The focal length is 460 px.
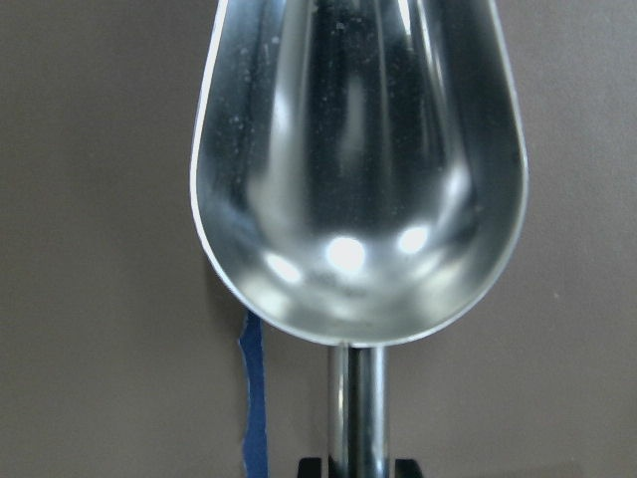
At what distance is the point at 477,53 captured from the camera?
0.15 m

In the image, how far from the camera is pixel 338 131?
150 millimetres

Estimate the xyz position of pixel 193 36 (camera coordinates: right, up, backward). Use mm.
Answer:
(-46, 74, -169)

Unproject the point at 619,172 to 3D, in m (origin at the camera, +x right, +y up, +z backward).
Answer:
(0.118, 0.025, -0.180)

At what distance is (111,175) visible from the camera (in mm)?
174

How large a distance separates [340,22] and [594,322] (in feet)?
0.50

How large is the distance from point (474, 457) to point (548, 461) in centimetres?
3.2

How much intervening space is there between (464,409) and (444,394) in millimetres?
11

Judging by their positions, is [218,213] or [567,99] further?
[567,99]

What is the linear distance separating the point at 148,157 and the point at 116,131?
1.5 cm

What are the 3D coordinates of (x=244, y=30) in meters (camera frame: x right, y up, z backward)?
(-0.024, 0.065, -0.145)

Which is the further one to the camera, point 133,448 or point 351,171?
point 133,448

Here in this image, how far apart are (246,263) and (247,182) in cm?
2.5

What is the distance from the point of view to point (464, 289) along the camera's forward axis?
0.457 ft

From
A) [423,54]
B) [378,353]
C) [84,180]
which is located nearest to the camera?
[378,353]

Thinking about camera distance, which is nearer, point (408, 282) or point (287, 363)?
point (408, 282)

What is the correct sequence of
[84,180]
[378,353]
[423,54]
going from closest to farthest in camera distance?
[378,353], [423,54], [84,180]

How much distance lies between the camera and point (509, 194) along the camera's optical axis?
0.487 ft

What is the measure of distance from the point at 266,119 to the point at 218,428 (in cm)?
12.5

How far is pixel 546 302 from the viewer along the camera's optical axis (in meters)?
0.18

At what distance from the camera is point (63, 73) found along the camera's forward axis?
16.9 cm

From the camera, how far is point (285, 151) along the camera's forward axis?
0.15 m

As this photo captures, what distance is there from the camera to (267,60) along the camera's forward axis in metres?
0.15
